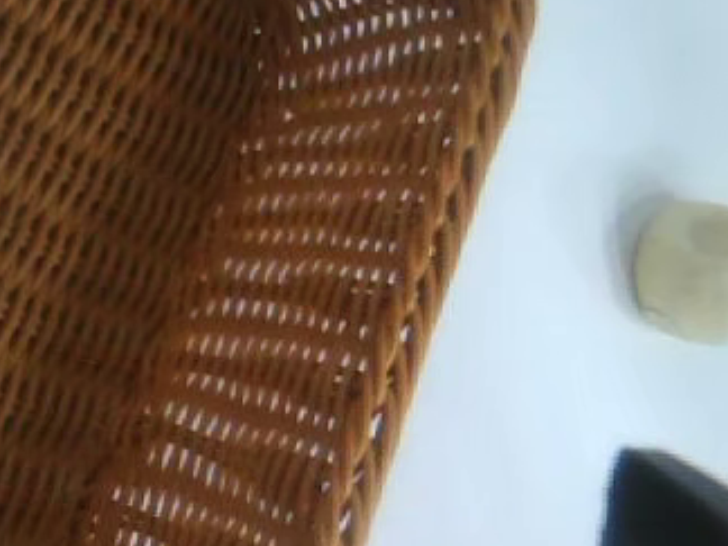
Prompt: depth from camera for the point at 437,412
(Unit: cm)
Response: 42.7 cm

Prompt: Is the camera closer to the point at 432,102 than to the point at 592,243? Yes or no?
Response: yes

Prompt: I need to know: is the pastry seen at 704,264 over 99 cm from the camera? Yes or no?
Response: no

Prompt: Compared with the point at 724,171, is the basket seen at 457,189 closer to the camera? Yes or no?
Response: yes

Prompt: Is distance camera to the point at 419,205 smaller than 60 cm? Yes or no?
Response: yes

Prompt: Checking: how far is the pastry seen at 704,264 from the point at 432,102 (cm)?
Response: 22.4 cm

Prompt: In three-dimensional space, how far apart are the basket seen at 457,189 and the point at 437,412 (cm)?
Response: 14.9 cm

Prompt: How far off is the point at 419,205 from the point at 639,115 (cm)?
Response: 23.6 cm

